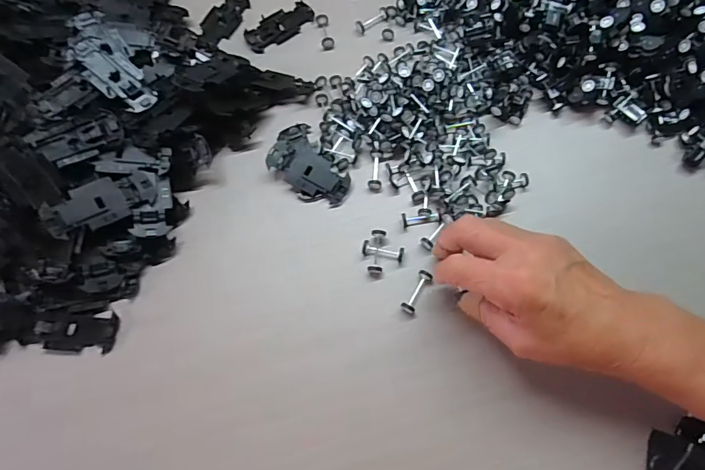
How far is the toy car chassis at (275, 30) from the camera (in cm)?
40.8
